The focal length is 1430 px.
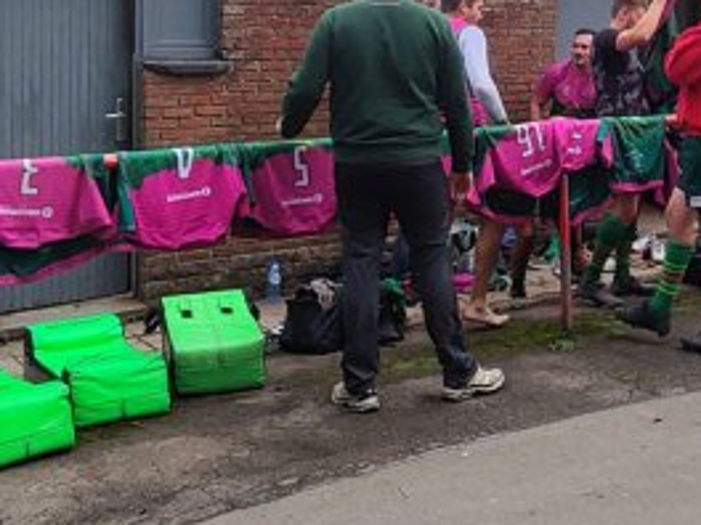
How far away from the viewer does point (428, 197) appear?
582cm

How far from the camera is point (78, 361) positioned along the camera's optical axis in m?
5.97

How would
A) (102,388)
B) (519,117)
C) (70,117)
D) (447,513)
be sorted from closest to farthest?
(447,513) < (102,388) < (70,117) < (519,117)

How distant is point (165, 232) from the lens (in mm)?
6025

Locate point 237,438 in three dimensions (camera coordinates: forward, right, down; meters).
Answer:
(5.65, -0.45, 0.70)

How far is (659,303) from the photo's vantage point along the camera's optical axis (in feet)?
23.8

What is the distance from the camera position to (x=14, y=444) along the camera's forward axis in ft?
17.1

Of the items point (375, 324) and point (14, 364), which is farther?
point (14, 364)

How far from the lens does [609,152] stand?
7.44 meters

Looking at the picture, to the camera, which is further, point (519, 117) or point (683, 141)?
point (519, 117)

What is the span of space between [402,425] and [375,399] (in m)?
0.24

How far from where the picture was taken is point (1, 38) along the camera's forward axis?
8.29 meters

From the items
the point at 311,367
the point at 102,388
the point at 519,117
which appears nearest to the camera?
the point at 102,388

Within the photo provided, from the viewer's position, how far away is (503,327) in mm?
7610

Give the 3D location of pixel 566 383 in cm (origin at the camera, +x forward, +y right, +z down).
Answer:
(650, 98, 55)

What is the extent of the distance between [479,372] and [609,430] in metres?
0.72

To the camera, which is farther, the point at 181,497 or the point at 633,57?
the point at 633,57

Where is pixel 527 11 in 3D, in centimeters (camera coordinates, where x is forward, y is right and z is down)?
(1100, 136, -193)

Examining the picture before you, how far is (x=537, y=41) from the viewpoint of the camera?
11.1 m

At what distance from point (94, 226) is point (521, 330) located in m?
2.66

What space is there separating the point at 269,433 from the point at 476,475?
3.08 ft

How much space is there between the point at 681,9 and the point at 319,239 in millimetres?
5037

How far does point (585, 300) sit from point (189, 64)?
2.83 metres
